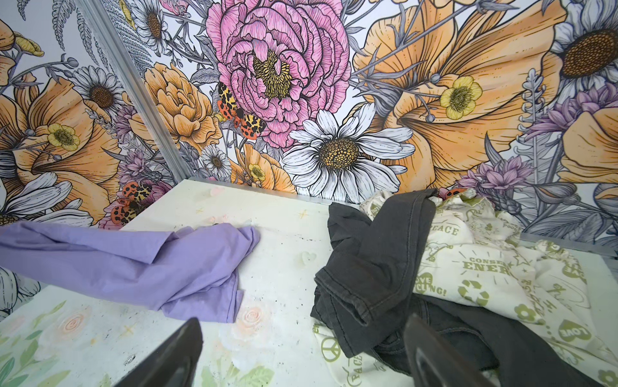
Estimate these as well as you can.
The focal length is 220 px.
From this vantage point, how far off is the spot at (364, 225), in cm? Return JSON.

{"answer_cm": 41.7}

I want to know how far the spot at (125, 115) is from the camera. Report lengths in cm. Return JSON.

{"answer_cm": 67.2}

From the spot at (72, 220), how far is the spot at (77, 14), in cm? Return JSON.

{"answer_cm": 49.6}

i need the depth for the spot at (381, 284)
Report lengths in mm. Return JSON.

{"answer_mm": 293}

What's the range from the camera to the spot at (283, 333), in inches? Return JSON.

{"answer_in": 14.7}

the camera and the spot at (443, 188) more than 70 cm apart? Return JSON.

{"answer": false}

